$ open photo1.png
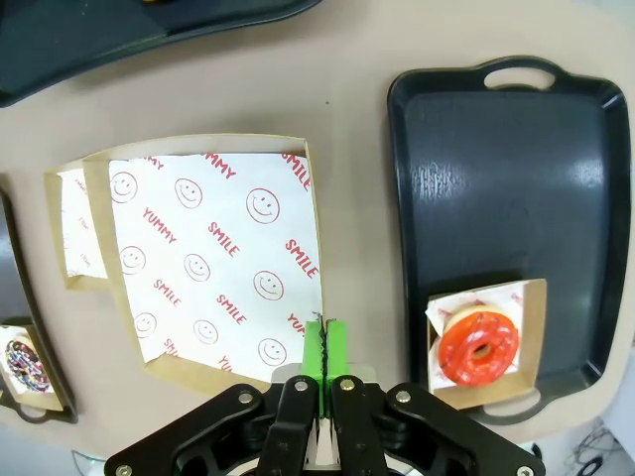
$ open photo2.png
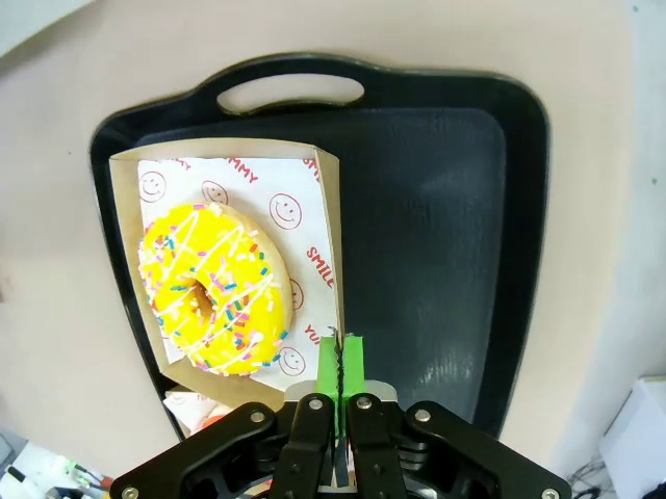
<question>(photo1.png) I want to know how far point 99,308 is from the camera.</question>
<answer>about 39.1 cm</answer>
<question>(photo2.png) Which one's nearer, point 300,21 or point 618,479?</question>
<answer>point 300,21</answer>
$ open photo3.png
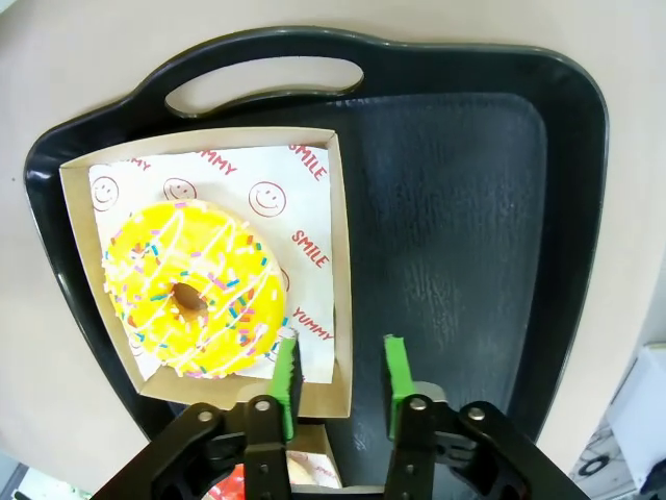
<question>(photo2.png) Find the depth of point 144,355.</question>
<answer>about 27.2 cm</answer>
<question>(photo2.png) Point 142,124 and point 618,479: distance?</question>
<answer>about 207.9 cm</answer>
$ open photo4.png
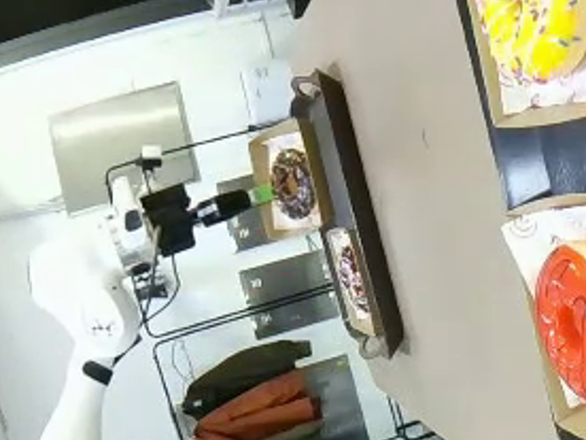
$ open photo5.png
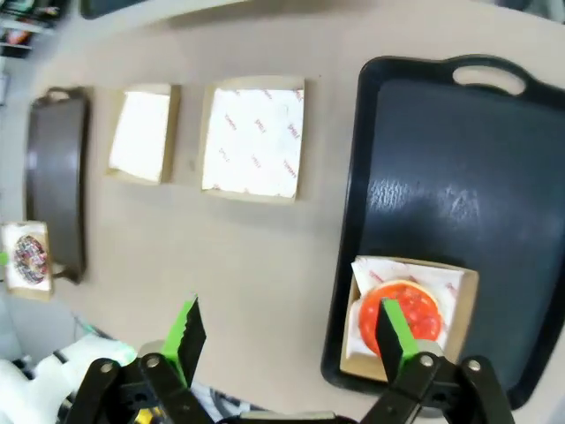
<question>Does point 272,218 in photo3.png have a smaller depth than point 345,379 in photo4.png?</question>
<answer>yes</answer>
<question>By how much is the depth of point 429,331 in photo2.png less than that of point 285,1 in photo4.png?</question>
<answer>427.0 cm</answer>
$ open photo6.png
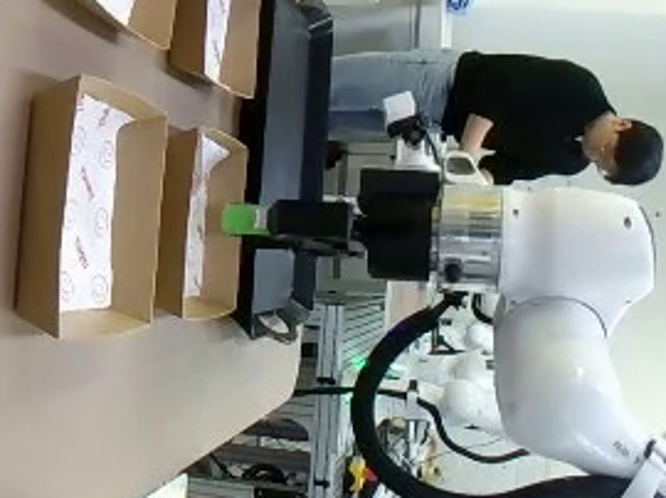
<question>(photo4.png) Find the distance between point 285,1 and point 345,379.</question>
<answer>about 228.6 cm</answer>
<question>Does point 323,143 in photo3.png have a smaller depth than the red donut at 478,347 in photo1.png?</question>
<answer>yes</answer>
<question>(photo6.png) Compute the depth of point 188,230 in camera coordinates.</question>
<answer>about 66.8 cm</answer>
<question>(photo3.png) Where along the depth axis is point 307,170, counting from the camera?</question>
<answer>about 15.2 cm</answer>
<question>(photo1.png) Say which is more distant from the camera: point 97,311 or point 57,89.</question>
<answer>point 97,311</answer>
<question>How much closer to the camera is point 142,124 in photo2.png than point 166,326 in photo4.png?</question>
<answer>424.3 cm</answer>
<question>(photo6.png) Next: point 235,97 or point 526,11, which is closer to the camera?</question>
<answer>point 235,97</answer>
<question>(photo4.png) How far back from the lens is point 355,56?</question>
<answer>about 87.2 cm</answer>
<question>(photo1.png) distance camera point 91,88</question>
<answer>about 32.2 cm</answer>
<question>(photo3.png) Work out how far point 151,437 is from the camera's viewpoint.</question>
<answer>about 24.7 cm</answer>
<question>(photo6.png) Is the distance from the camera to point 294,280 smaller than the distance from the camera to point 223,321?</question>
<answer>no</answer>
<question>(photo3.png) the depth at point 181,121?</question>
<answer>about 15.6 cm</answer>
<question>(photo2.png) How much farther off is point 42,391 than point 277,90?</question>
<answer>about 18.9 cm</answer>
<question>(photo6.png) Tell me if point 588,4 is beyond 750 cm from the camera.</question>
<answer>no</answer>
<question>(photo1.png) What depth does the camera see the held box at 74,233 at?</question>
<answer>about 35.9 cm</answer>
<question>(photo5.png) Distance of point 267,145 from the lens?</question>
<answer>about 38.2 cm</answer>
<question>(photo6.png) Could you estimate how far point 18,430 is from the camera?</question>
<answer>about 47.1 cm</answer>
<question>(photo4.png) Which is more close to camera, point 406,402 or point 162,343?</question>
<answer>point 406,402</answer>
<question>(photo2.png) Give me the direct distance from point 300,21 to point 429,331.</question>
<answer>about 21.8 cm</answer>
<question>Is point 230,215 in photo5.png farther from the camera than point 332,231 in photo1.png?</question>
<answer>yes</answer>
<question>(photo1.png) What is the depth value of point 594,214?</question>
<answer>about 32.7 cm</answer>
